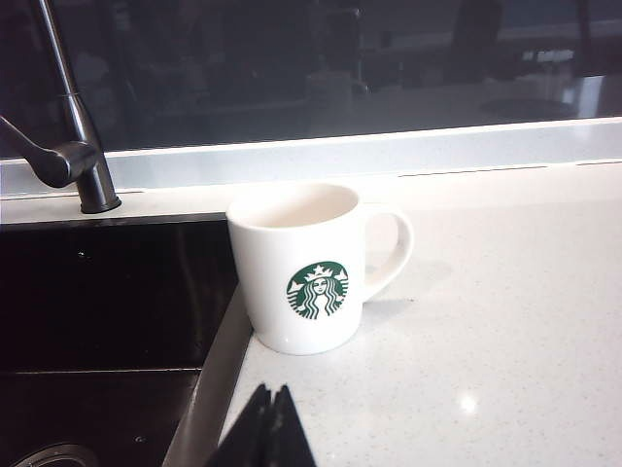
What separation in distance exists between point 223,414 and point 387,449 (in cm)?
8.8

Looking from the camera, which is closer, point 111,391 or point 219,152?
point 111,391

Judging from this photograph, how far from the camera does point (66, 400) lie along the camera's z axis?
0.513m

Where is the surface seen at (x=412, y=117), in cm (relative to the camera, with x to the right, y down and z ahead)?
(12.7, -15.1, 58.4)

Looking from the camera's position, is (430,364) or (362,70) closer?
(430,364)

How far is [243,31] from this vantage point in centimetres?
55.0

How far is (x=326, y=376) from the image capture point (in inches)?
10.25

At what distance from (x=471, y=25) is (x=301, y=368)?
1.535ft

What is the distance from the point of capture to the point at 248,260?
258 millimetres

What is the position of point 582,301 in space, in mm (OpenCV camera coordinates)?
(184, 48, 308)

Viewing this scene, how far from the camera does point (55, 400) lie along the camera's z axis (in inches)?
20.28

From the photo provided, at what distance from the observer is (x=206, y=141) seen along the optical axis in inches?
24.02

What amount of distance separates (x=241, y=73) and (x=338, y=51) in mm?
127

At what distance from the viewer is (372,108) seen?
0.582 meters

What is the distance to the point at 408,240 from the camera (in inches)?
11.92

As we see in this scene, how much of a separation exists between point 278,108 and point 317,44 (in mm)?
94

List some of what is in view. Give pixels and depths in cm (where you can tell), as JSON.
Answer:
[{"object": "sink", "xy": [108, 292]}, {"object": "pale counter", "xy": [505, 331], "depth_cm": 28.5}]

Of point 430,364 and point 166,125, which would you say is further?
point 166,125
